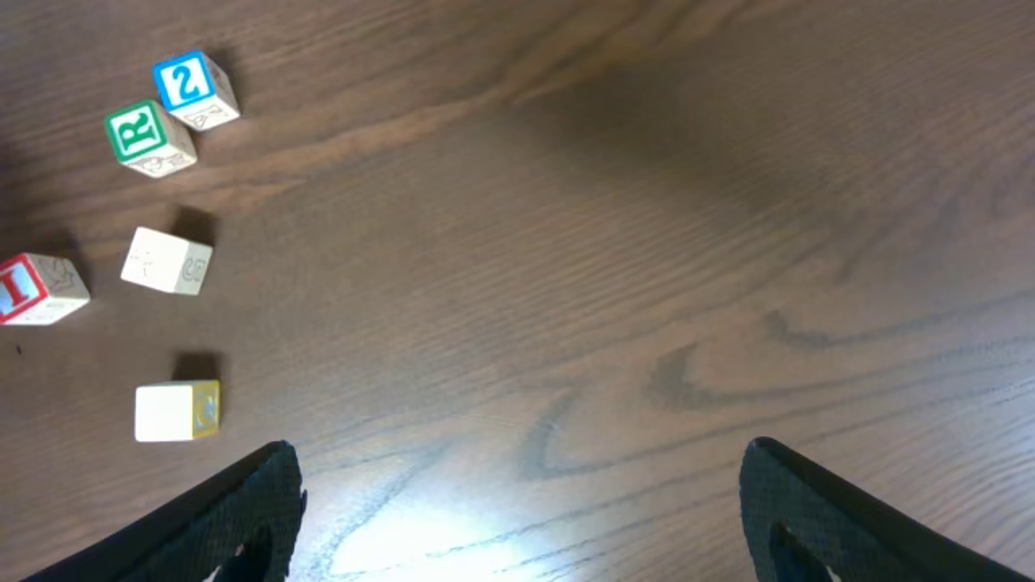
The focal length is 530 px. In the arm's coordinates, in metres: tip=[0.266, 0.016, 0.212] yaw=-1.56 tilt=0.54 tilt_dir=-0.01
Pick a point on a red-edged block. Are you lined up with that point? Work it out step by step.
Red-edged block: pixel (23, 290)
Going straight down, the gripper lands at: (508, 388)
Offset right in the image ≈ -0.268 m
Offset up in the image ≈ 0.052 m
Image right, in the arm's axes = (cos(yaw), sin(yaw)) = (cos(-1.56), sin(-1.56)) = (0.011, -1.000)
Image up, in the arm's axes = (-sin(yaw), cos(yaw)) = (1.000, 0.011)
Move = offset right · image right + offset up · image up = -0.268 · (0.011, -1.000) + 0.052 · (1.000, 0.011) = (0.049, 0.269) m
Goal = tip + move = (0.266, 0.016) + (0.049, 0.269) = (0.315, 0.285) m
Distance to move = √(0.049² + 0.269²) = 0.273 m
Lined up (within 0.02 m)? 0.273 ≥ 0.02, so no
